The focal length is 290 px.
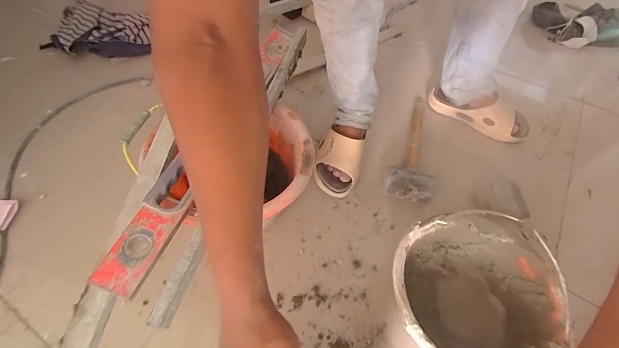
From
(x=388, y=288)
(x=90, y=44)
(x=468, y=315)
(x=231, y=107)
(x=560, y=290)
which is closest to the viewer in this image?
(x=231, y=107)

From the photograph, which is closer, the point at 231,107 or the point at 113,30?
the point at 231,107

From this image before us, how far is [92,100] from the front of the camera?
0.813 metres

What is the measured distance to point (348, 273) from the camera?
59.1cm

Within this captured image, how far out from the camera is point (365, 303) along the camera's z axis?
1.847 feet

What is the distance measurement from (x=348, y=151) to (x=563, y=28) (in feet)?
3.069

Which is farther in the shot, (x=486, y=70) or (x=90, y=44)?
(x=90, y=44)

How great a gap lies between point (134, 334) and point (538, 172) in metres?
0.949

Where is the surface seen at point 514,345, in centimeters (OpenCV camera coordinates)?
(32.1, 26.8, 46.3)

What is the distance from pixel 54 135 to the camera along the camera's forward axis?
0.737 metres

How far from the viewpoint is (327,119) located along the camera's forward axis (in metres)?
0.819

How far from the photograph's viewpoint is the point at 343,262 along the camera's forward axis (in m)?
0.603

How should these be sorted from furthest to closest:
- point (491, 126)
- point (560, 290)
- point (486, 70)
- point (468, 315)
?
point (491, 126) > point (486, 70) > point (468, 315) > point (560, 290)

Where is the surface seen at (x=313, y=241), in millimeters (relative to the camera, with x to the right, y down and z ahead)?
(7, 143, 623)

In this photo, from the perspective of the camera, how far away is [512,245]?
474 millimetres

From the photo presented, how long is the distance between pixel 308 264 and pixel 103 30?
3.009 feet

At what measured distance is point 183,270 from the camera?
367 millimetres

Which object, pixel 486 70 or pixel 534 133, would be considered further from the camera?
pixel 534 133

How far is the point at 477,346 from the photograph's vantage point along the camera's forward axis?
0.467 metres

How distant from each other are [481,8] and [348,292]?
1.999 ft

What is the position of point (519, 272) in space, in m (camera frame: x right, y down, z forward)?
(0.346, 0.162, 0.487)

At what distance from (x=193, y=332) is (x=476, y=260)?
1.725 feet

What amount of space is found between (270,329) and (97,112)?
846 millimetres
